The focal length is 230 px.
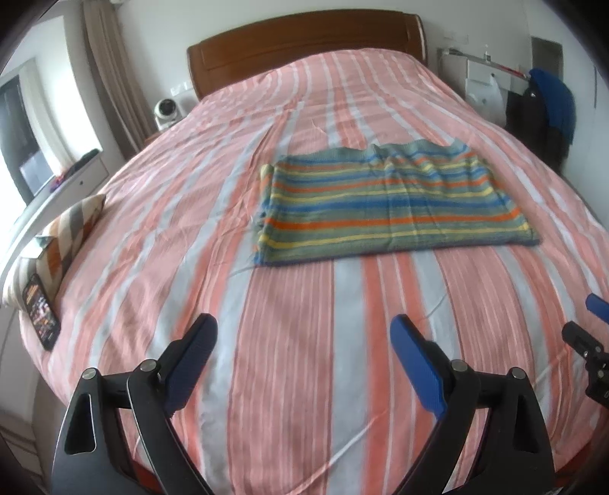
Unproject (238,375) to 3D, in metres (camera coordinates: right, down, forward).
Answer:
(-0.052, 0.098, 0.166)

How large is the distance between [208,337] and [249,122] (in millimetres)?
730

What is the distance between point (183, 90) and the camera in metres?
1.479

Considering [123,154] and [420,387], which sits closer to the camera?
[420,387]

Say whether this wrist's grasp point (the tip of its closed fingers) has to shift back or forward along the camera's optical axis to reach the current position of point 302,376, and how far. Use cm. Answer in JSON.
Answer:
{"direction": "forward", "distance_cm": 2.9}

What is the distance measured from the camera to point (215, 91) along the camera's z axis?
139.2 cm

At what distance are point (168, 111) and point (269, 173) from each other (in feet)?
6.186

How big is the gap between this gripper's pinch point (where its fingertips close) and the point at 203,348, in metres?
0.059

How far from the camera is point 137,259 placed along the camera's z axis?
0.284 m

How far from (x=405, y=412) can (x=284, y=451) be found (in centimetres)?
9.1

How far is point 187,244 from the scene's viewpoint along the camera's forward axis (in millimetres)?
285

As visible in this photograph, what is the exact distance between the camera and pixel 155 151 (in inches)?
27.35

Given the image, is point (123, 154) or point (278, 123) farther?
point (123, 154)

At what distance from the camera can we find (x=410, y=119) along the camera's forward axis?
0.511 meters

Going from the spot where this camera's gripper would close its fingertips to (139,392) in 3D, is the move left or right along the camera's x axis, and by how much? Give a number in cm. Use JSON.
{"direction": "left", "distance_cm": 5.1}

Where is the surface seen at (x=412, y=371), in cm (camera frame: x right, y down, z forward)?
(4.4, 4.7, 7.9)

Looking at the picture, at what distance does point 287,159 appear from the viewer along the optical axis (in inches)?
15.49

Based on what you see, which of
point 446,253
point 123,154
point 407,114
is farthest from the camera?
point 123,154

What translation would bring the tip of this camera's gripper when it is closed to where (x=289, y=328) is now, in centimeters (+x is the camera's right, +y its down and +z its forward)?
(-1.1, 2.7, 5.8)

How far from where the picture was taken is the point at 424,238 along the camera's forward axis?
22.7cm

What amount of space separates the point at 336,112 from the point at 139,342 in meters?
0.705

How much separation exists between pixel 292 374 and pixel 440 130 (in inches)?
23.21

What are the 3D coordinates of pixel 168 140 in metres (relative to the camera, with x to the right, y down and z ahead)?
(-0.545, -0.457, 0.758)

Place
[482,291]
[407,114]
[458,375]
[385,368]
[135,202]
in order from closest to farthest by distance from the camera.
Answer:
1. [458,375]
2. [385,368]
3. [482,291]
4. [135,202]
5. [407,114]

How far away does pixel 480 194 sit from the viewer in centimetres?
26.8

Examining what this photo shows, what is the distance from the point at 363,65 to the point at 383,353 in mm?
1474
